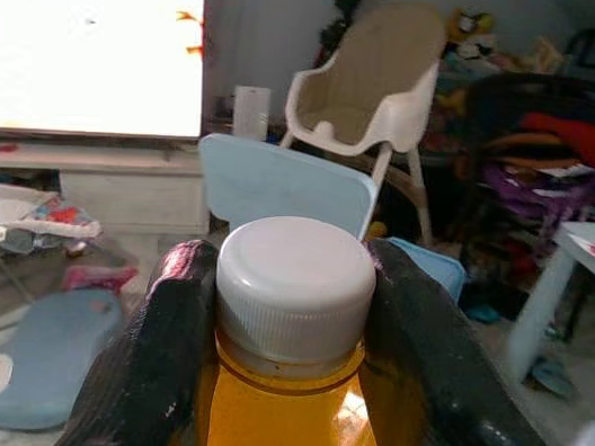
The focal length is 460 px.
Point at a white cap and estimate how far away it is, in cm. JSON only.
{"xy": [296, 278], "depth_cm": 7.4}
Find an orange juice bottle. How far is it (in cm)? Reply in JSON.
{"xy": [291, 443], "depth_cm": 8.8}
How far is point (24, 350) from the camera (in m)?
1.123
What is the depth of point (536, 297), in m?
1.136
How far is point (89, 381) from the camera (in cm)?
6.0
